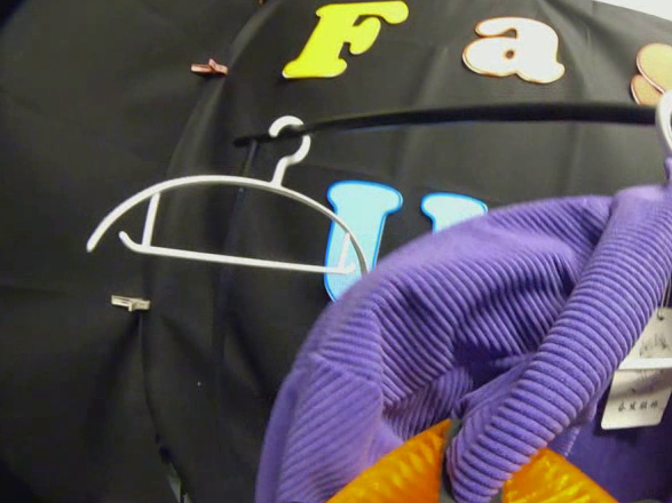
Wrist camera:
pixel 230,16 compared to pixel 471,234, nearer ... Pixel 471,234
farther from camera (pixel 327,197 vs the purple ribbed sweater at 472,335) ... Pixel 327,197
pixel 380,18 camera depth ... 834 mm
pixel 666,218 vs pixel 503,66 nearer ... Pixel 666,218
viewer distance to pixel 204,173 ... 909 mm
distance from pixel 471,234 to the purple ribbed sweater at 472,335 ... 52 mm
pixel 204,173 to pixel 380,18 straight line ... 662 mm
